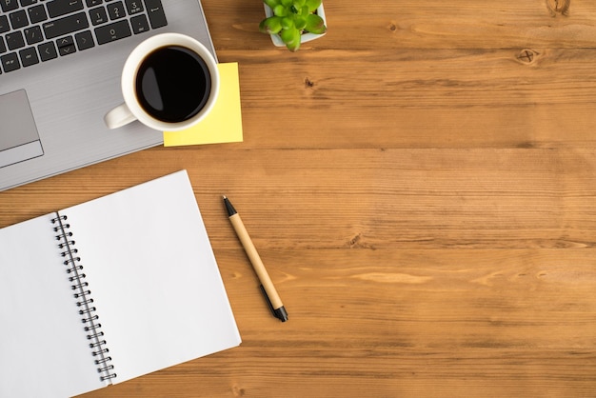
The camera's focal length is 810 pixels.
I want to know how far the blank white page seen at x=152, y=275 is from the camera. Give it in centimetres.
The camera is 80.8 centimetres from the blank white page seen at x=152, y=275.

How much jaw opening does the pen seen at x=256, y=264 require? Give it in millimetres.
It measures about 11 millimetres.

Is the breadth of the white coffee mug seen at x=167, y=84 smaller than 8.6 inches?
yes

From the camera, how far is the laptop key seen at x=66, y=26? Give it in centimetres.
I'd estimate 76.6 centimetres.

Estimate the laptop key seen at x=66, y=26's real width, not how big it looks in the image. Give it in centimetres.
Just about 4.1 centimetres.

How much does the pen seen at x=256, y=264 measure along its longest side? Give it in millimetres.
close to 138 millimetres

